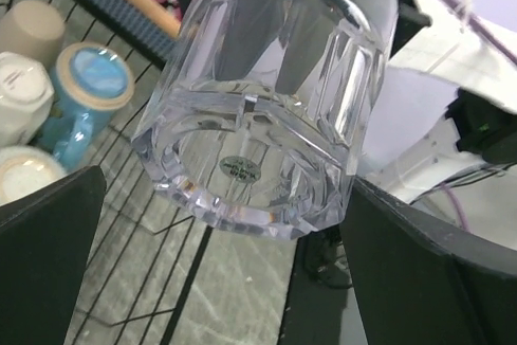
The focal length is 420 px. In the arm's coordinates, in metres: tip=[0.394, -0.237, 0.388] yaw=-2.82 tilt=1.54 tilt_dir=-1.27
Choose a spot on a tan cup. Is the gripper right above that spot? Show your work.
Tan cup: pixel (30, 31)
Where the gripper would land: (217, 177)
Gap right in the picture: about -0.083 m
Gap up in the picture: about 0.250 m
Picture right, in the arm's axes = (cos(yaw), sin(yaw)) = (cos(-2.82), sin(-2.82)) = (-0.949, -0.316)
Picture up, in the arm's axes = (-sin(yaw), cos(yaw)) = (0.316, -0.949)
Move = gap right * picture right + gap up * picture up = -0.083 * (-0.949, -0.316) + 0.250 * (0.316, -0.949) = (0.158, -0.211) m
Target = tip + move = (0.394, -0.237) + (0.158, -0.211) = (0.552, -0.448) m
Length of the move = sqrt(0.158^2 + (-0.211)^2) = 0.264 m
Lined up (within 0.02 m)? 0.264 >= 0.02, so no
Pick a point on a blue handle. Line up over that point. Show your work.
Blue handle: pixel (70, 151)
Where the gripper would land: (217, 177)
Gap right in the picture: about -0.005 m
Gap up in the picture: about 0.152 m
Picture right, in the arm's axes = (cos(yaw), sin(yaw)) = (cos(-2.82), sin(-2.82)) = (-0.949, -0.316)
Picture up, in the arm's axes = (-sin(yaw), cos(yaw)) = (0.316, -0.949)
Move = gap right * picture right + gap up * picture up = -0.005 * (-0.949, -0.316) + 0.152 * (0.316, -0.949) = (0.053, -0.143) m
Target = tip + move = (0.394, -0.237) + (0.053, -0.143) = (0.447, -0.380) m
Length of the move = sqrt(0.053^2 + (-0.143)^2) = 0.153 m
Already lined up (within 0.02 m)? 0.153 >= 0.02, so no
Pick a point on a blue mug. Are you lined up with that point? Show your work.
Blue mug: pixel (93, 83)
Where the gripper would land: (217, 177)
Gap right in the picture: about -0.011 m
Gap up in the picture: about 0.214 m
Picture right, in the arm's axes = (cos(yaw), sin(yaw)) = (cos(-2.82), sin(-2.82)) = (-0.949, -0.316)
Picture up, in the arm's axes = (-sin(yaw), cos(yaw)) = (0.316, -0.949)
Move = gap right * picture right + gap up * picture up = -0.011 * (-0.949, -0.316) + 0.214 * (0.316, -0.949) = (0.078, -0.200) m
Target = tip + move = (0.394, -0.237) + (0.078, -0.200) = (0.472, -0.437) m
Length of the move = sqrt(0.078^2 + (-0.200)^2) = 0.215 m
Lined up (within 0.02 m)? 0.215 >= 0.02, so no
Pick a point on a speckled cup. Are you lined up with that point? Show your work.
Speckled cup: pixel (8, 174)
Where the gripper would land: (217, 177)
Gap right in the picture: about -0.051 m
Gap up in the picture: about 0.107 m
Picture right, in the arm's axes = (cos(yaw), sin(yaw)) = (cos(-2.82), sin(-2.82)) = (-0.949, -0.316)
Picture up, in the arm's axes = (-sin(yaw), cos(yaw)) = (0.316, -0.949)
Move = gap right * picture right + gap up * picture up = -0.051 * (-0.949, -0.316) + 0.107 * (0.316, -0.949) = (0.082, -0.085) m
Target = tip + move = (0.394, -0.237) + (0.082, -0.085) = (0.476, -0.322) m
Length of the move = sqrt(0.082^2 + (-0.085)^2) = 0.118 m
Lined up (within 0.02 m)? 0.118 >= 0.02, so no
